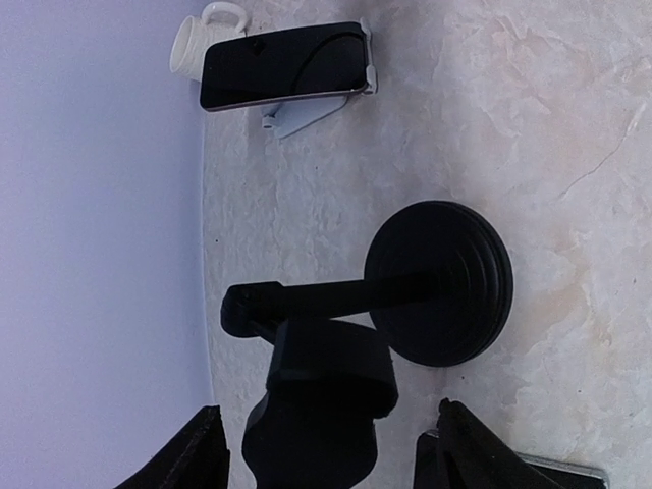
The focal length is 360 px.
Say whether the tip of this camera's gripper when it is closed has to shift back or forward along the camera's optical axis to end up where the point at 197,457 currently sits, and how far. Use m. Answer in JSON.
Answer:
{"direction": "back", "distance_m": 0.021}

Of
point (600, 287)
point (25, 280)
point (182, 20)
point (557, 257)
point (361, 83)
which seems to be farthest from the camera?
point (182, 20)

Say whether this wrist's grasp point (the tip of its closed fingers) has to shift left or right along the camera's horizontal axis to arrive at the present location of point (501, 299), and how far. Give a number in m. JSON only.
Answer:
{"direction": "right", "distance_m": 0.102}

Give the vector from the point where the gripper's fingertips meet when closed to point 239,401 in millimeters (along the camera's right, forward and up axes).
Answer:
(-125, 373, -171)

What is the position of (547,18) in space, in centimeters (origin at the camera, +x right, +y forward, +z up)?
(13.8, 16.5, 14.2)

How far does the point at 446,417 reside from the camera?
88 millimetres

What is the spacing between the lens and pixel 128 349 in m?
0.489

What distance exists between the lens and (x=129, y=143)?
1.648ft

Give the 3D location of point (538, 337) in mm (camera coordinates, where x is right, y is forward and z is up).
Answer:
(124, 182, -54)

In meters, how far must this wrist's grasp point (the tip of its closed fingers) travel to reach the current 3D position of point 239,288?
0.066

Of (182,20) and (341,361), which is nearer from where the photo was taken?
(341,361)

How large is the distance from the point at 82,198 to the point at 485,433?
567 mm

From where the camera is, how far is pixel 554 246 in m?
0.177

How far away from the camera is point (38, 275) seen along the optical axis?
1.319ft

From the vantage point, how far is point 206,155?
1.783ft

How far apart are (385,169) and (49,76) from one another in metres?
0.540

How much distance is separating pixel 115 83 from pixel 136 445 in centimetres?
59.9

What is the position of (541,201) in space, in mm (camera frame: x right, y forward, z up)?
(124, 182, 25)

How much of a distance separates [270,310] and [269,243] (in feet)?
0.854

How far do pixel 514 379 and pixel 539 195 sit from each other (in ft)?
0.370

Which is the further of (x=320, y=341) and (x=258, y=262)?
(x=258, y=262)

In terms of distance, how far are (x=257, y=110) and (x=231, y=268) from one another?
0.208m

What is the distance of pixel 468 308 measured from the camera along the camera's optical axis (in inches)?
8.14

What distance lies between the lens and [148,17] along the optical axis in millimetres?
509

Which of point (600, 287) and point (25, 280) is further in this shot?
point (25, 280)

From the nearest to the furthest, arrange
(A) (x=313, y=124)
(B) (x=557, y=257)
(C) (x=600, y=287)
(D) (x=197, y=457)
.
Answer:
1. (D) (x=197, y=457)
2. (C) (x=600, y=287)
3. (B) (x=557, y=257)
4. (A) (x=313, y=124)

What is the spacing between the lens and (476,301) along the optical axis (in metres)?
0.203
